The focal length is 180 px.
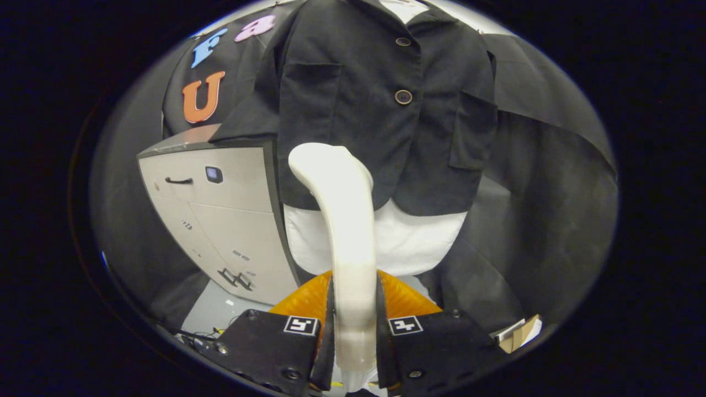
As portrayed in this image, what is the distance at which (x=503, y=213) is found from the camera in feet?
1.901

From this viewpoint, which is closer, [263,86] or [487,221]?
[263,86]

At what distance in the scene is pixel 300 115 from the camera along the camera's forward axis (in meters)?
0.200

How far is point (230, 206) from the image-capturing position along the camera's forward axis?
0.987 feet

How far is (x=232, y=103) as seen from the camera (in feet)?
1.699

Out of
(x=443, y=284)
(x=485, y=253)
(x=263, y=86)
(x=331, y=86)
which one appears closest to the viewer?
(x=331, y=86)

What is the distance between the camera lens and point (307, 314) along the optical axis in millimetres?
74

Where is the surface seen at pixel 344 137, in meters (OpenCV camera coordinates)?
(-0.018, -0.095, 0.219)

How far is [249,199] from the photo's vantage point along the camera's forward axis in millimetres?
297

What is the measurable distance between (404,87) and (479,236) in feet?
2.616

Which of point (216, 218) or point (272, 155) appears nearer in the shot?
point (272, 155)

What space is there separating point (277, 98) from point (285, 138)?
13.8 cm

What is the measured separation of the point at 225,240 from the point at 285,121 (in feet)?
1.289

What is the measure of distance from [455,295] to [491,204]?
0.561 meters

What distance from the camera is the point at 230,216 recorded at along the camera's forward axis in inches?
12.54

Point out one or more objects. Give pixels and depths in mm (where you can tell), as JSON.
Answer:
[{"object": "plain black fabric jacket", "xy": [353, 99], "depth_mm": 196}, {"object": "light grey cabinet", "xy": [220, 220], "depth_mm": 323}, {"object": "plain white garment", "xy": [408, 242]}, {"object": "glossy off-white plastic garment steamer", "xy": [346, 220]}]

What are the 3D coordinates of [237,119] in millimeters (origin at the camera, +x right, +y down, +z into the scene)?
(-207, -160, 221)

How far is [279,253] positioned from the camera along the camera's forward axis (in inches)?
15.87
